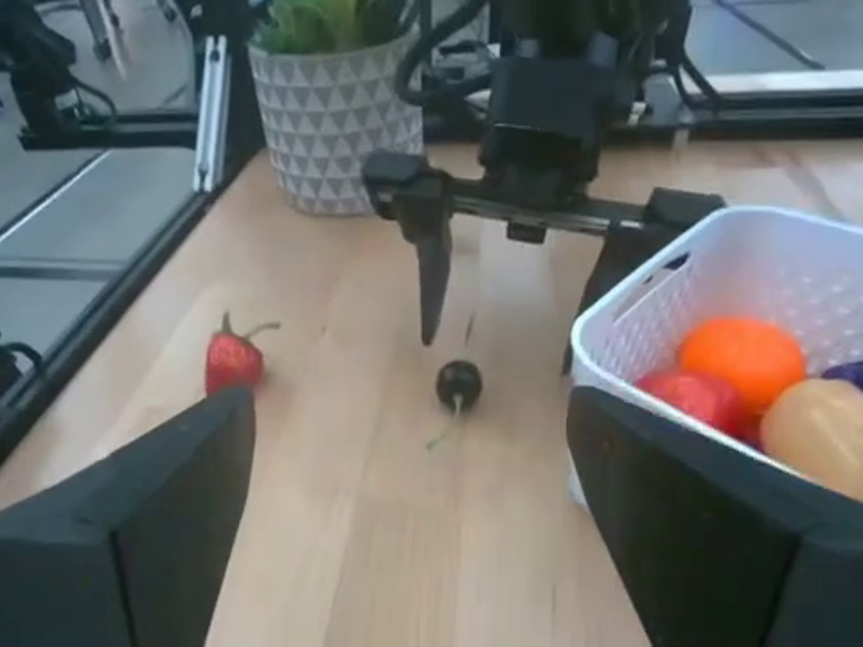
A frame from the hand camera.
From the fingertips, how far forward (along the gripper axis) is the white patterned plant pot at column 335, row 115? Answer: 14.0 inches.
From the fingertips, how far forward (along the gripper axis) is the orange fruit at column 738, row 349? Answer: 5.5 inches.
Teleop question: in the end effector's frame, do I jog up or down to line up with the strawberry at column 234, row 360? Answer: Down.
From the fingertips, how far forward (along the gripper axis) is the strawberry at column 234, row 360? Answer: 7.4 inches.
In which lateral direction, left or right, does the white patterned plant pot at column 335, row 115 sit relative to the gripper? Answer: Left.
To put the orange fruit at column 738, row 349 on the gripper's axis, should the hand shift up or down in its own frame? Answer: Down.
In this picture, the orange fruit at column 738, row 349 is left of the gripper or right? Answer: Right.
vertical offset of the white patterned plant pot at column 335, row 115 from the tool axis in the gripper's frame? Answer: 1.8 inches up.
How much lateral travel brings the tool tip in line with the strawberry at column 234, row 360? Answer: 3.1 inches to the left.
